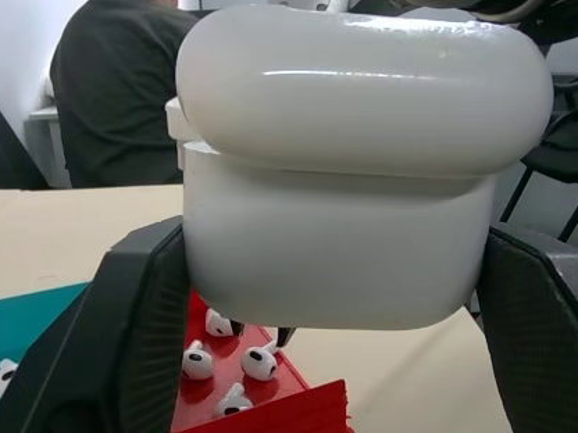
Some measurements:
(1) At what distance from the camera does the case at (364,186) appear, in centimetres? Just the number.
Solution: 8.1
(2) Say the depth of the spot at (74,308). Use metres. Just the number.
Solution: 0.070
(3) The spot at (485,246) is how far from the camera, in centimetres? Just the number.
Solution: 9.1
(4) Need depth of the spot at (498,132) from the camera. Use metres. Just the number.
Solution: 0.074
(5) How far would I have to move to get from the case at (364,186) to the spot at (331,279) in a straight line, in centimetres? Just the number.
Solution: 1.6
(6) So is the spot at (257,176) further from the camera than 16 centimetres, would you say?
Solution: No
